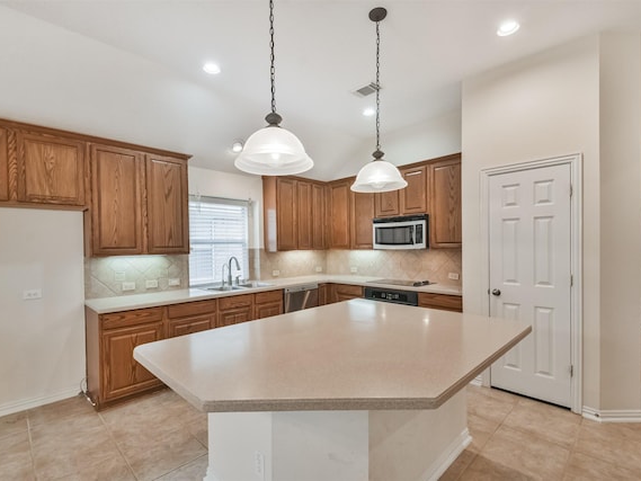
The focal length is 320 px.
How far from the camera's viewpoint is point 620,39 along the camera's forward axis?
2.53 meters

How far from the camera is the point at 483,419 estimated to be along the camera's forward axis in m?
2.58

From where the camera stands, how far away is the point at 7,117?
260 cm

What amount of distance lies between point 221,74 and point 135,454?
3.13 m

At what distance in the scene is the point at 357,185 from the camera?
235 cm

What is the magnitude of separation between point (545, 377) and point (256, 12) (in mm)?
3692

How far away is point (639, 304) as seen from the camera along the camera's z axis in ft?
8.16

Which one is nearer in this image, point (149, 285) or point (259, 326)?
point (259, 326)

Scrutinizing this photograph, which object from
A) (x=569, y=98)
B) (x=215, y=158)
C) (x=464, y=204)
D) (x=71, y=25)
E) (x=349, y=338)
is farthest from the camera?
(x=215, y=158)

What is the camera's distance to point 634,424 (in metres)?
2.48

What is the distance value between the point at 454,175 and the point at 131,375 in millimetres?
3994

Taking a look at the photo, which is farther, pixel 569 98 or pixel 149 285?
pixel 149 285

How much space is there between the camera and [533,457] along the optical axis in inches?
83.6

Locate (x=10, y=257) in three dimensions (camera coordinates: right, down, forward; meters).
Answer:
(-2.77, 0.15, 2.78)

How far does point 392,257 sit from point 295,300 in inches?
62.3

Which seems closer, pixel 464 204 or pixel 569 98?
pixel 569 98

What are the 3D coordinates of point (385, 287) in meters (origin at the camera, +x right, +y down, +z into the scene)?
(0.82, 0.59, 4.01)

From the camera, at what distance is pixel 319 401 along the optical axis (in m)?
1.06

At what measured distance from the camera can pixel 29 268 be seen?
113 inches

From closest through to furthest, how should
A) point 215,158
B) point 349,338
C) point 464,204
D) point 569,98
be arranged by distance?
point 349,338 < point 569,98 < point 464,204 < point 215,158

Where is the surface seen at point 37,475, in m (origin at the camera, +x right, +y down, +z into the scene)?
(-1.81, 1.50, 1.99)

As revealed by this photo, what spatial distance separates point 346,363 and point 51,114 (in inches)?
129

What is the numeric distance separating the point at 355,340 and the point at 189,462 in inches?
59.2
